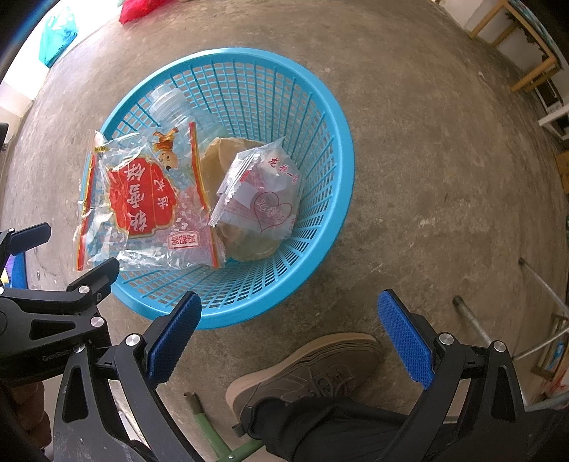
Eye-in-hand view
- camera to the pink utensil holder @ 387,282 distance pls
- No pink utensil holder in view, so I can't say.
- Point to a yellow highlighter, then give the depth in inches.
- I can't answer that: there isn't a yellow highlighter in the photo.
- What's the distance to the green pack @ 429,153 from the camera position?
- This photo doesn't show any green pack.
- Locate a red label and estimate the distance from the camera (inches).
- 142,202, 5.7 inches
